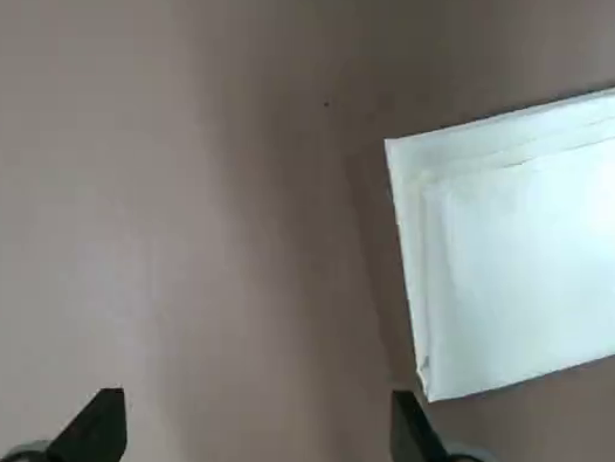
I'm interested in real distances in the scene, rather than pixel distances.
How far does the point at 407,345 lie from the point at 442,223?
12.2 centimetres

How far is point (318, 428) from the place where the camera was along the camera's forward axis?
442 millimetres

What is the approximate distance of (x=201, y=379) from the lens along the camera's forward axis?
0.414m

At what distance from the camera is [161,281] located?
39.0 cm

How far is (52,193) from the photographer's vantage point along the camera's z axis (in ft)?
1.186

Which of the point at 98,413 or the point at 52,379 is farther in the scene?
the point at 52,379

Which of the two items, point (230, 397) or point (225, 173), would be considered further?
point (230, 397)

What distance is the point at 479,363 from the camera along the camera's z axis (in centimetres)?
44.2

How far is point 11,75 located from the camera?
1.115 feet

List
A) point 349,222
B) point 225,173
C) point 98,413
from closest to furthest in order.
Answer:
1. point 98,413
2. point 225,173
3. point 349,222

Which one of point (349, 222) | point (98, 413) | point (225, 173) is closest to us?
point (98, 413)

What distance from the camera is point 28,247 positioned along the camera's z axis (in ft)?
1.206

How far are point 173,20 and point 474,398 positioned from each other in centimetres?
44.2

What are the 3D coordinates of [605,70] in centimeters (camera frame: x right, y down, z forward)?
(25.6, -13.8, 40.7)

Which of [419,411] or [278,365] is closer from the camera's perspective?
[419,411]

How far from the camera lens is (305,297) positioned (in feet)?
1.350

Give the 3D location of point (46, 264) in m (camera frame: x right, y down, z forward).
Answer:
(-0.222, 0.029, 0.372)

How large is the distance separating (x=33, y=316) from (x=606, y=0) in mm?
554

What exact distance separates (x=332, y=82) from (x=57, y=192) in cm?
24.2

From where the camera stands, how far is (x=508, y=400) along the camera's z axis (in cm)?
46.4

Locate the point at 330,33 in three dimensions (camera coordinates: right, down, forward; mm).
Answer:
(18, -157, 368)

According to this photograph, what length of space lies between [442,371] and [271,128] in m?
0.279

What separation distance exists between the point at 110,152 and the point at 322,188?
17.7 cm
